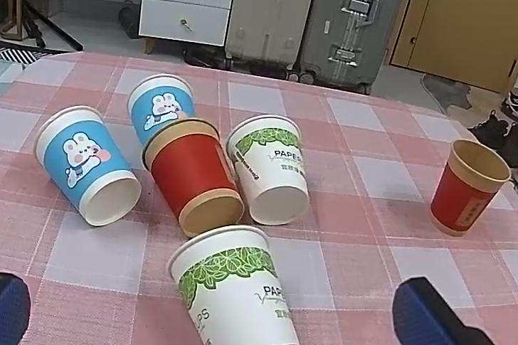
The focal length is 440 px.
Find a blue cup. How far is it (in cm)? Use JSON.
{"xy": [77, 151], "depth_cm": 38.2}
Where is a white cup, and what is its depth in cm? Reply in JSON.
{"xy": [263, 149], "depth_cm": 43.3}
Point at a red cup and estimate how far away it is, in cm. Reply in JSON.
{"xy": [477, 171], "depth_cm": 45.3}
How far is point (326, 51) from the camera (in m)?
1.925
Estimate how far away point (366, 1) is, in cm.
178.7
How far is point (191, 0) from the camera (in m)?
1.848
